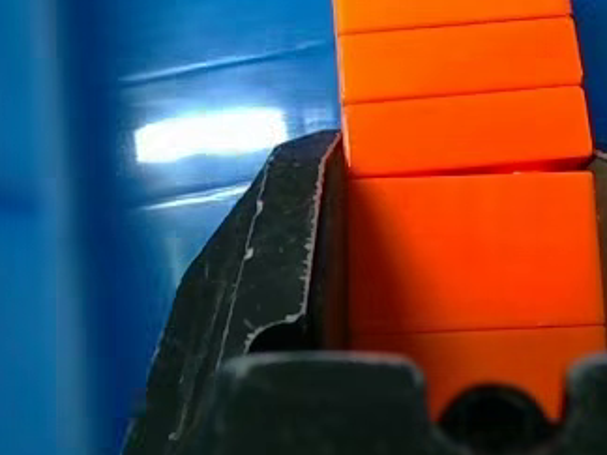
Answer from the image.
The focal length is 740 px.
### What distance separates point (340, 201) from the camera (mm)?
91 mm

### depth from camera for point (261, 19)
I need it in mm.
153 mm

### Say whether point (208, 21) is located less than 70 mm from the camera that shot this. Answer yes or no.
no

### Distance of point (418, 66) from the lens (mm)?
96 mm

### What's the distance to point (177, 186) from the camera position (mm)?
150 mm

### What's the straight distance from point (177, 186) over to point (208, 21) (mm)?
36 mm

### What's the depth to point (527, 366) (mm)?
90 mm

